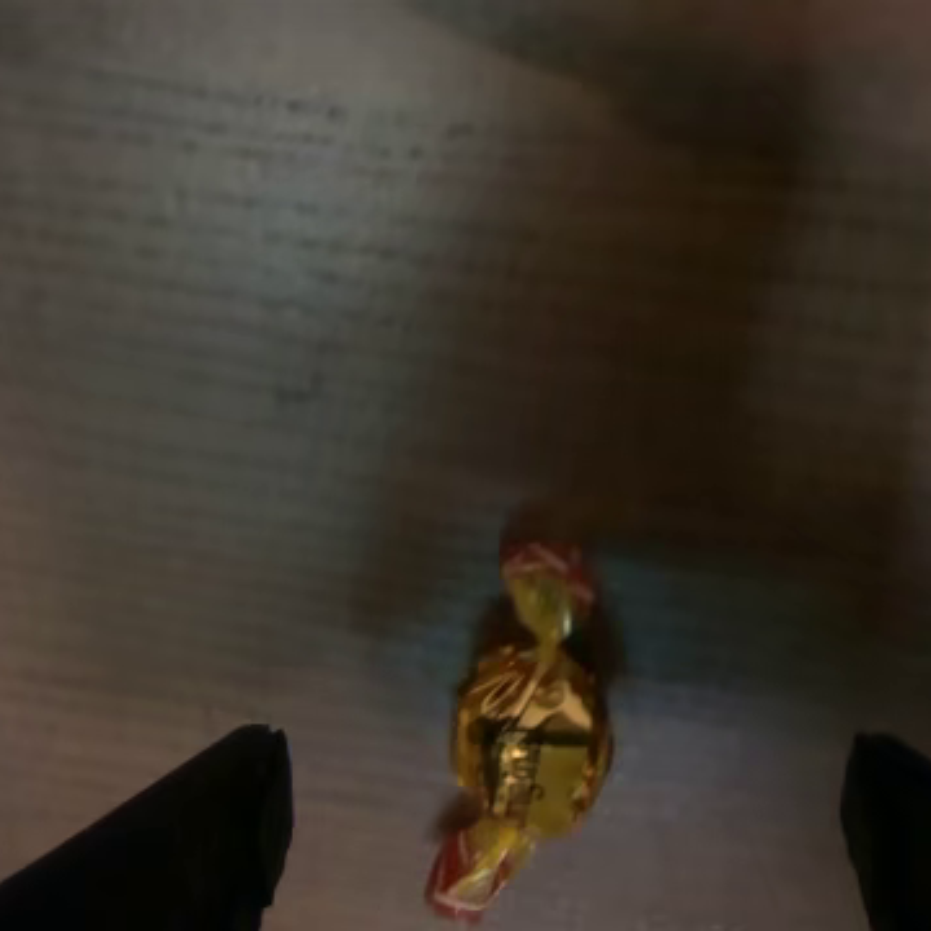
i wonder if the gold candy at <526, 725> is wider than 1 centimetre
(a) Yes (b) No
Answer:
(a)
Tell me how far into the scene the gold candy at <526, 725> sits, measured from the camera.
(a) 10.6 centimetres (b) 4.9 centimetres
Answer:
(a)
